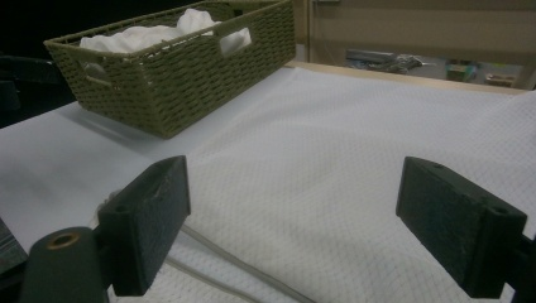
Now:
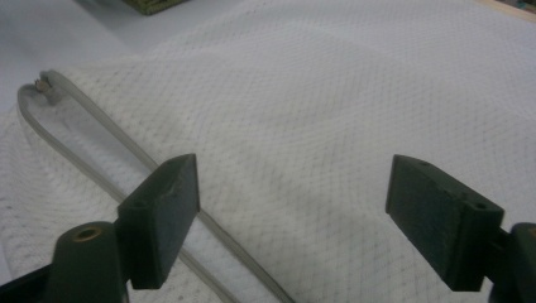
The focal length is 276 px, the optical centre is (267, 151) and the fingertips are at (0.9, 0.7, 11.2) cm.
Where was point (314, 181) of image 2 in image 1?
[320, 226]
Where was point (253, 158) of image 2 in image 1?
[273, 220]
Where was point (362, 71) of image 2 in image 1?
[333, 145]
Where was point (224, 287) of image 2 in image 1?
out of view
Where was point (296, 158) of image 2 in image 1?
[304, 214]
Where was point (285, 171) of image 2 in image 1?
[298, 224]
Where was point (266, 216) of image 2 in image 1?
[293, 258]
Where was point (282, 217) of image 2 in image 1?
[305, 256]
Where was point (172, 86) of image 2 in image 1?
[204, 183]
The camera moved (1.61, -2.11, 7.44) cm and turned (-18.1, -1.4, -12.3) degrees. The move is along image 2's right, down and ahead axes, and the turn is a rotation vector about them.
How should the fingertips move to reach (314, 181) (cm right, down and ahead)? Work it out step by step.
In image 1: (320, 226)
Lens distortion: small
Without the rotation = (320, 226) rotated by (18.1, 1.4, 12.3) degrees = (317, 148)
Disparity in y = 148 - 181 = -33 px
Pixels from centre = 148 - 151 = -3 px
Depth = (focal length · move down - pixels from centre · move ahead) / disparity = (276 · (-2.11) - (-3) · 7.44) / (-33) = (-582.36 - (-22.32)) / (-33) = -560.04 / (-33) = 17.0 cm
Right of the camera = (x - centre x) · depth / focal length = (314 - 267) · 17.0 / 276 = 2.9 cm
Down from the camera = (y - centre y) · depth / focal length = (181 - 151) · 17.0 / 276 = 1.8 cm
From the fingertips = (right, down, depth) - fingertips = (2.9, 1.8, 17.0) - (0.9, 0.7, 11.2) = (2.0, 1.1, 5.8) cm
If I closed now, would that point be between the fingertips? no
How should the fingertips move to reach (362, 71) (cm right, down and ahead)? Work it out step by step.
In image 1: (333, 145)
Lens distortion: small
Without the rotation = (333, 145) rotated by (18.1, 1.4, 12.3) degrees = (353, 71)
Disparity in x = 353 - 362 = -9 px, too small to triangulate
Estimated depth ≈ 24.3 cm
Right of the camera = (x - centre x) · depth / focal length = (362 - 267) · 24.3 / 276 = 8.4 cm
Down from the camera = (y - centre y) · depth / focal length = (71 - 151) · 24.3 / 276 = -7.0 cm
From the fingertips = (right, down, depth) - fingertips = (8.4, -7.0, 24.3) - (0.9, 0.7, 11.2) = (7.5, -7.7, 13.1) cm
If I closed now, would that point be between the fingertips? no
